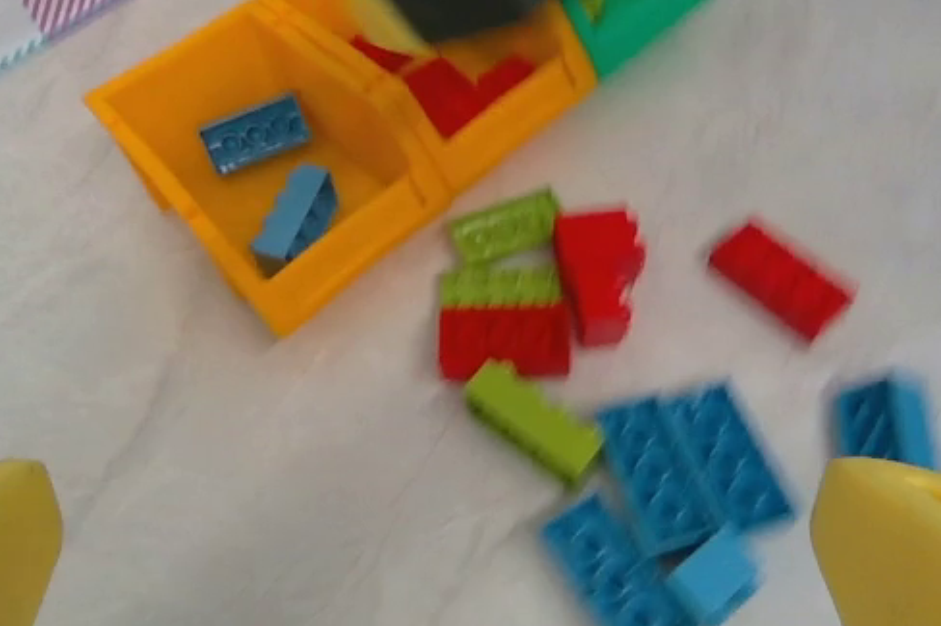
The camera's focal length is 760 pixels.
On the horizontal axis of the image, the green brick at x=565, y=443 is positioned relative to the gripper on the right.
Horizontal side of the fingertips where the blue brick at x=618, y=582 appears: right
The way the blue brick at x=618, y=582 must go, vertically in the frame, to land at the green brick at x=565, y=443 is up.
